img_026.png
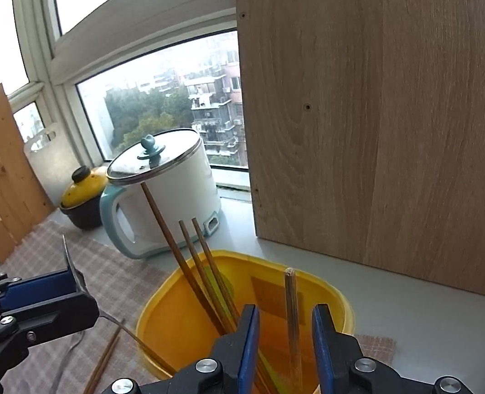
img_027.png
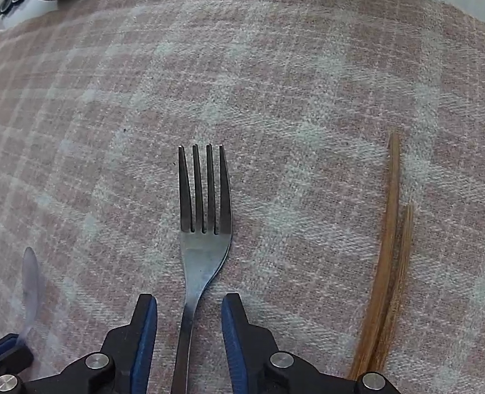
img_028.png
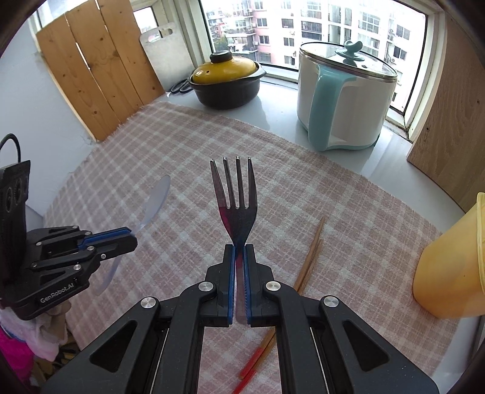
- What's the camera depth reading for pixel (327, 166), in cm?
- 26.2 cm
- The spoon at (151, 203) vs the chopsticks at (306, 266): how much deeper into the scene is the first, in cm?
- 8.5 cm
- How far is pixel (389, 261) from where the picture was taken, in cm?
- 17.5 cm
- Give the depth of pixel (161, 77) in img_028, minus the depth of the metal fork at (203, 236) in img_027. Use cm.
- 31.8 cm
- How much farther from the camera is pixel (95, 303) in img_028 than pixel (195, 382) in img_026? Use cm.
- 13.3 cm
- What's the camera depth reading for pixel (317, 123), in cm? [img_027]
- 13.0 cm
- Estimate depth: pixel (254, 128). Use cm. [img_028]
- 32.7 cm
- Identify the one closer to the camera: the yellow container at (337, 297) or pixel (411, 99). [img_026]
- The yellow container at (337, 297)
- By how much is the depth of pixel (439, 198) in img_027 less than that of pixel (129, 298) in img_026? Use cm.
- 28.0 cm
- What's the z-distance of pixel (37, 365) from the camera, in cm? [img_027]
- 14.5 cm
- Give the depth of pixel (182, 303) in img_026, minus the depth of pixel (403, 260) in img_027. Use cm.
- 11.6 cm
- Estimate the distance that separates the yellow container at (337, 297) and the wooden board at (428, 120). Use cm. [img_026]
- 20.4 cm
